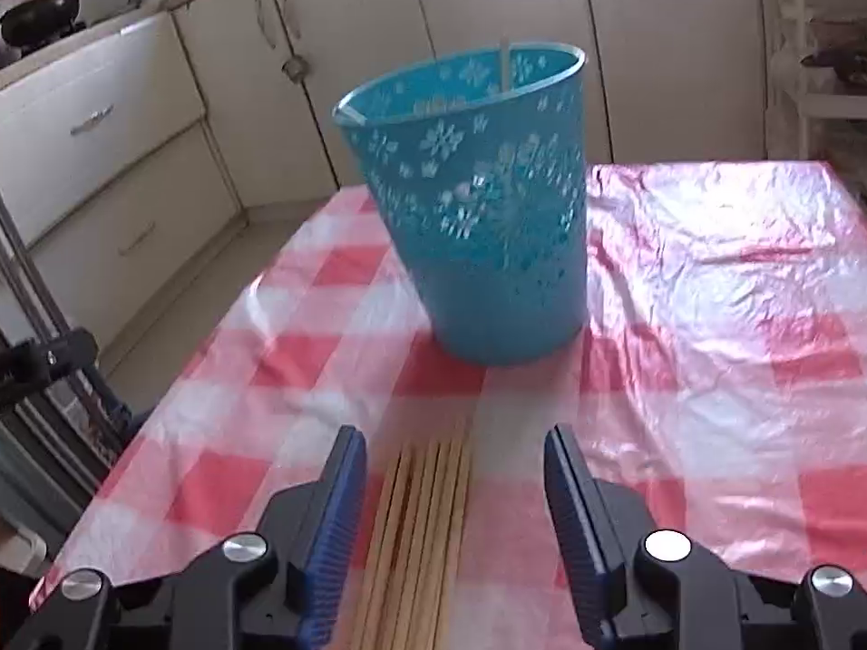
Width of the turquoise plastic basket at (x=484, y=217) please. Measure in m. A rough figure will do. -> 0.11 metres
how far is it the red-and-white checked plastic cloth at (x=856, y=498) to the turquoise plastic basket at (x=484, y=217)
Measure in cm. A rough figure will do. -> 22 centimetres
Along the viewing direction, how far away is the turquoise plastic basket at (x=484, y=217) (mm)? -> 262 millimetres
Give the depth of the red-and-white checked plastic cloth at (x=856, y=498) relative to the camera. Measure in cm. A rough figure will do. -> 19 centimetres
